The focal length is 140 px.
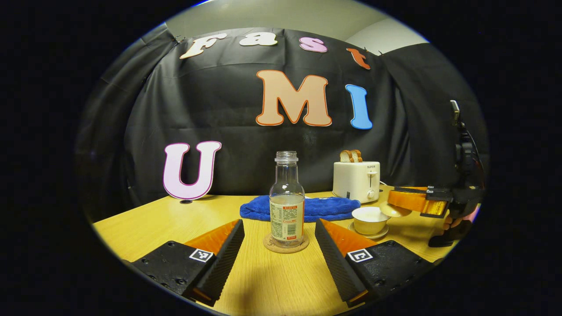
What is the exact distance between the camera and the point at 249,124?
54.9 centimetres

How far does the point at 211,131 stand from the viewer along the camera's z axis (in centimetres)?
53.6

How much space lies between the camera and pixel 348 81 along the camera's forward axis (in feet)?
1.934

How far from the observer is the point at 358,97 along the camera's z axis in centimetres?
61.1

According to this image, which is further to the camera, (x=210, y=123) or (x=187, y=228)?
(x=210, y=123)

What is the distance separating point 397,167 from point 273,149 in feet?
2.320

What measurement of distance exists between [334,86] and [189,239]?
86.5cm

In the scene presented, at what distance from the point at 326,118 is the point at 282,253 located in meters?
0.598

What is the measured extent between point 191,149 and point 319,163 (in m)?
0.573

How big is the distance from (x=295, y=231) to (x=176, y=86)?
880 millimetres

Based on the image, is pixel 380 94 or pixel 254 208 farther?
pixel 380 94

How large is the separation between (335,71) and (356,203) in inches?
29.32

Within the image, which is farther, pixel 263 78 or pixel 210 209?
pixel 263 78

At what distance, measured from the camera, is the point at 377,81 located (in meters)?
0.579

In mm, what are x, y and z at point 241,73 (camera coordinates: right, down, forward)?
(-184, -472, 524)

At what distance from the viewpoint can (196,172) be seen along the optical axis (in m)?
0.523

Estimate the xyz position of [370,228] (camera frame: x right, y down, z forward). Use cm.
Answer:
(15.8, 13.3, 18.1)

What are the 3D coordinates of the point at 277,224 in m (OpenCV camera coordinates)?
(-0.005, 0.109, 0.194)

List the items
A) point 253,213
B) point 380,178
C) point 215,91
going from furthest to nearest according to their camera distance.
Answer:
point 380,178 → point 215,91 → point 253,213

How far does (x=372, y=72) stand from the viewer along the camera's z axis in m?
0.582

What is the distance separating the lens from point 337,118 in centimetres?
60.1

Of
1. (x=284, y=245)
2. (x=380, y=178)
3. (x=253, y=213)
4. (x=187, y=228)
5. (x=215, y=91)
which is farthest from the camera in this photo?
(x=380, y=178)

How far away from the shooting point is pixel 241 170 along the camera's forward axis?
56.4 centimetres
